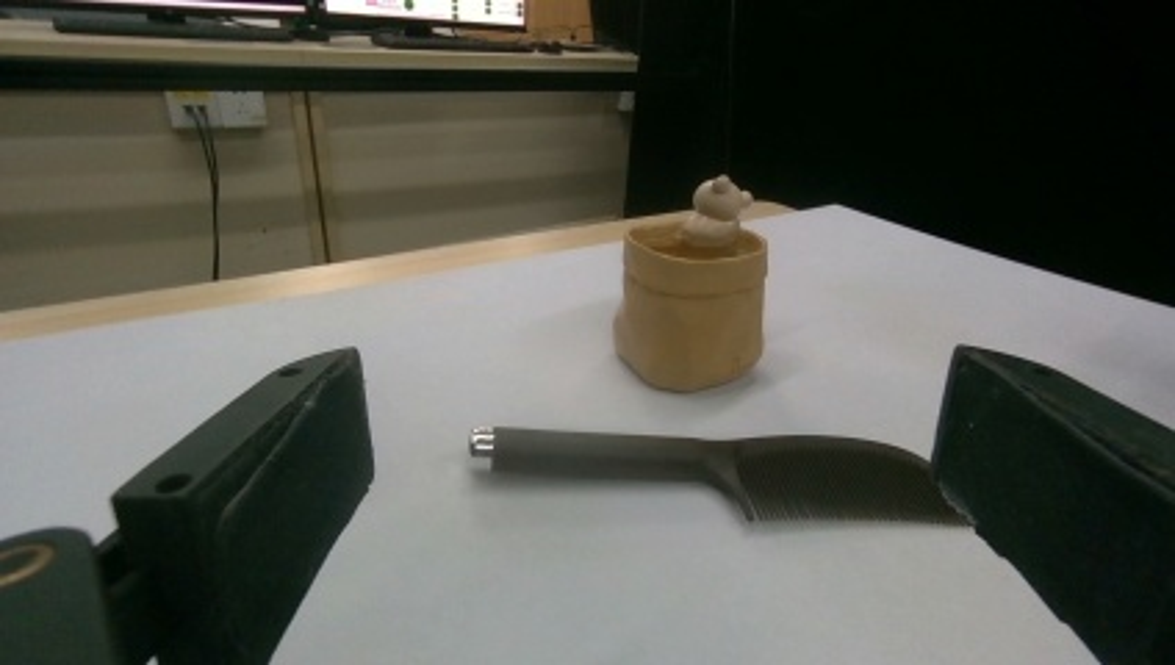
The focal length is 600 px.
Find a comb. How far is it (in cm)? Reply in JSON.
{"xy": [793, 477], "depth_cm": 26.4}
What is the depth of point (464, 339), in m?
0.36
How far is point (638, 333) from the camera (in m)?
0.32
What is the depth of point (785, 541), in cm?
24.0
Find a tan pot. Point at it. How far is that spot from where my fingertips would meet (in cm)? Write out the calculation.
Where the fingertips would meet: pixel (639, 372), depth ≈ 11.4 cm
Tan pot: pixel (688, 325), depth ≈ 30.6 cm
Forward = object depth - fingertip depth = 30.6 - 11.4 = 19.2 cm
Right of the fingertips ≈ 4.1 cm
Down from the fingertips ≈ -1.1 cm
Distance = √(forward² + right² + down²) = √(19.2² + 4.1² + (-1.1)²) = 19.7 cm
